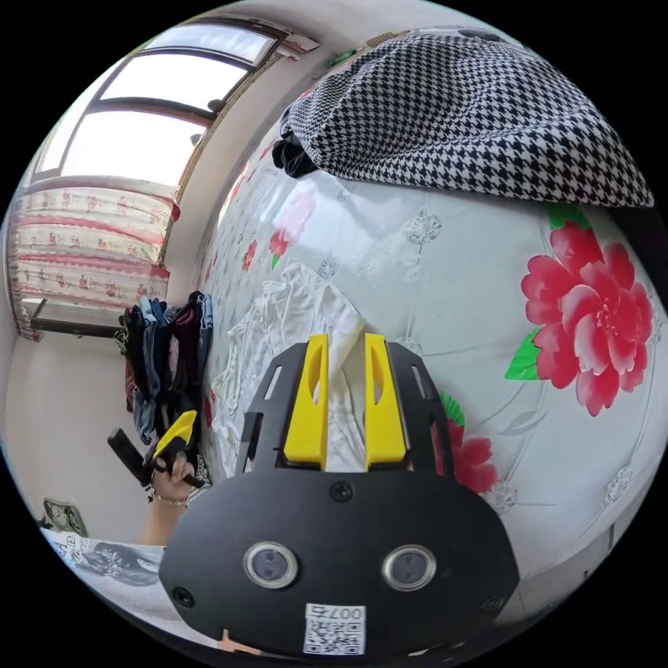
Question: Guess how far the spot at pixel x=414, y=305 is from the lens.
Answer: From the viewpoint of this photo, the spot at pixel x=414, y=305 is 13.3 cm away.

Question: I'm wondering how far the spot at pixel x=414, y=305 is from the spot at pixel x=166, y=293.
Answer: The vector from the spot at pixel x=166, y=293 to the spot at pixel x=414, y=305 has a length of 184.0 cm.

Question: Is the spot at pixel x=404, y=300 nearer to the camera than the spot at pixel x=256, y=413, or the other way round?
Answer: For the spot at pixel x=256, y=413 versus the spot at pixel x=404, y=300, closer to the camera is the spot at pixel x=256, y=413.

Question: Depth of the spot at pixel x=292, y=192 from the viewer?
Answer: The depth of the spot at pixel x=292, y=192 is 29.4 cm.

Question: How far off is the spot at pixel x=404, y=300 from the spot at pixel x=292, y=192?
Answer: Straight-line distance, the spot at pixel x=292, y=192 to the spot at pixel x=404, y=300: 31.5 cm.

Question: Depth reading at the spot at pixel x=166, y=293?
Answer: From the look of it, the spot at pixel x=166, y=293 is 121.8 cm from the camera.

